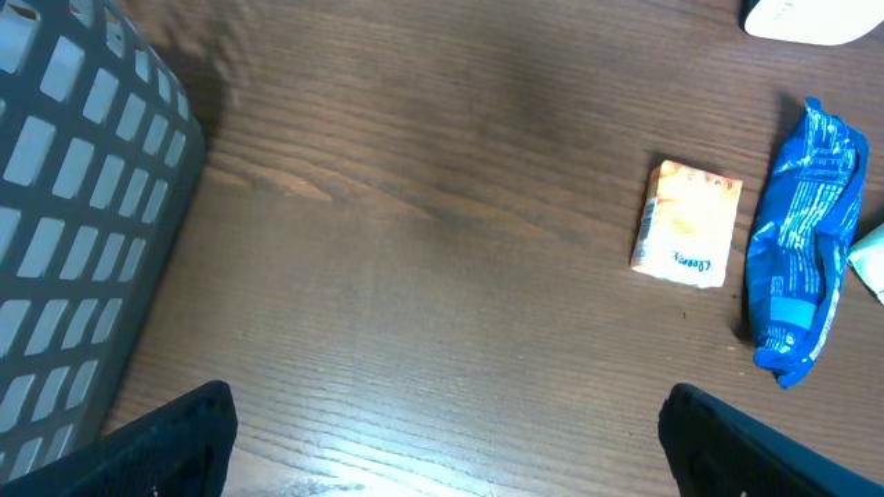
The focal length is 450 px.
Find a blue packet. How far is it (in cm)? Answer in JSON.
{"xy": [808, 211], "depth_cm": 30.0}
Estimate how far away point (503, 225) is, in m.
0.321
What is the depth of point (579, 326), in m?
0.311
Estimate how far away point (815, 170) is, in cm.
30.0
